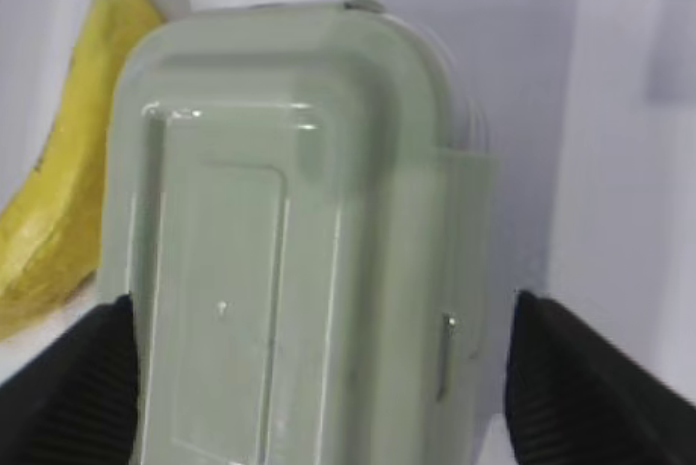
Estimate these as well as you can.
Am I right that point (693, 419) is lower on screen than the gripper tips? Yes.
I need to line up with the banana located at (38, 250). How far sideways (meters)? Left by 0.094 meters.
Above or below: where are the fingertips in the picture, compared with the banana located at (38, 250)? Below.
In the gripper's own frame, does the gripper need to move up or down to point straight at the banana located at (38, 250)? Down.
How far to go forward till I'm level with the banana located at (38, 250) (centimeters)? 12.9 centimeters.
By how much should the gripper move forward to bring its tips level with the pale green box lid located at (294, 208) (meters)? 0.047 meters.
